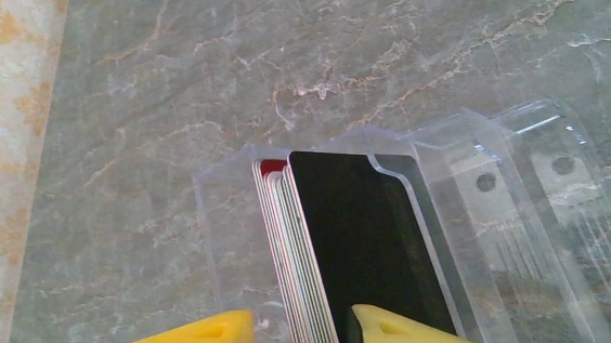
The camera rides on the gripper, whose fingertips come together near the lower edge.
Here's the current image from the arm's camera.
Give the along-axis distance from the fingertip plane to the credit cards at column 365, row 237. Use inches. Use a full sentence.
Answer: For the fingertips to be even with the credit cards at column 365, row 237, the arm must advance 1 in.
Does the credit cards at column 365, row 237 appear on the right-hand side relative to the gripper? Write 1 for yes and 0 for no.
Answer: 1
